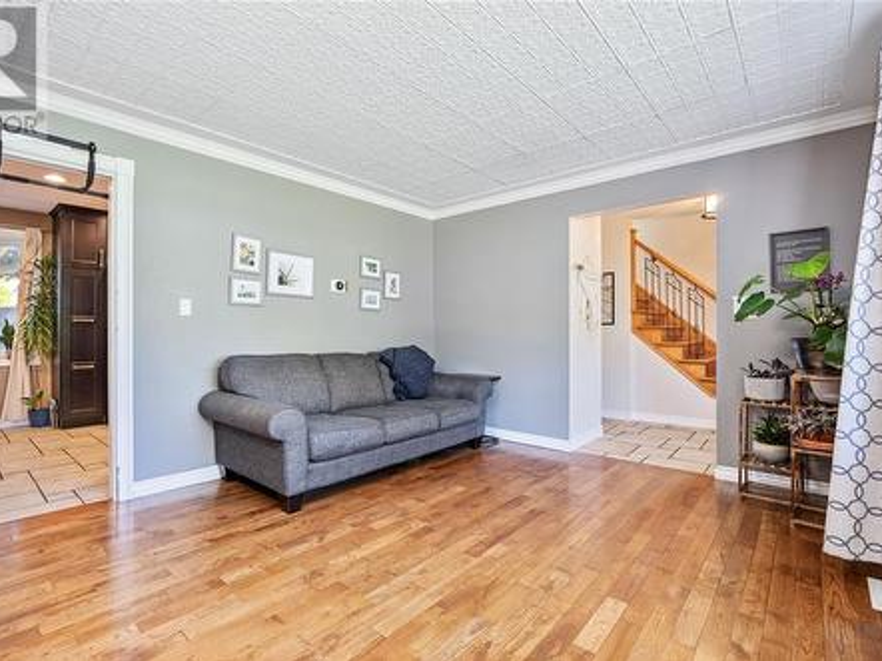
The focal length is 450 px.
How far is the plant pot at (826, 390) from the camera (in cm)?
248.6
